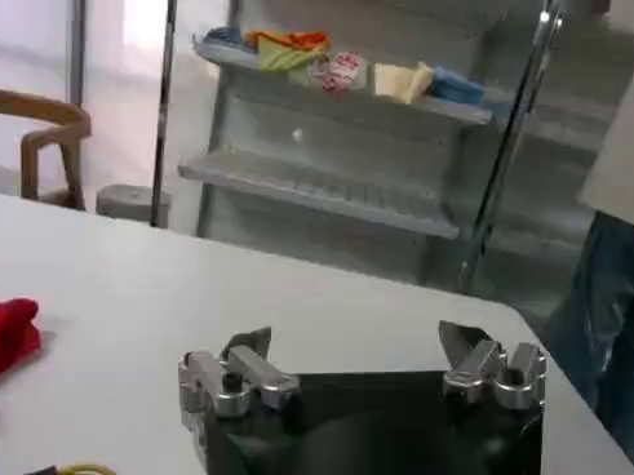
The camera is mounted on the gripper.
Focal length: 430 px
What's the camera-distance offset of the surface at [307, 257] beyond the surface at [340, 353]? Round it.
Depth difference is 1.3 m.

In this picture, how far from the camera is the surface at [142, 214]? Round it.
Looks like 1.7 m.

I want the one farther from the camera, the surface at [208, 39] or the surface at [204, 111].
The surface at [204, 111] is deeper.

Between the surface at [208, 39] and the surface at [345, 76], how far is it? Round it.
~0.4 m

Let me know the depth of the surface at [345, 76]. Round it.
Roughly 1.2 m.

Guess how far the surface at [262, 87] is from the lens. Round it.
1.6 m.

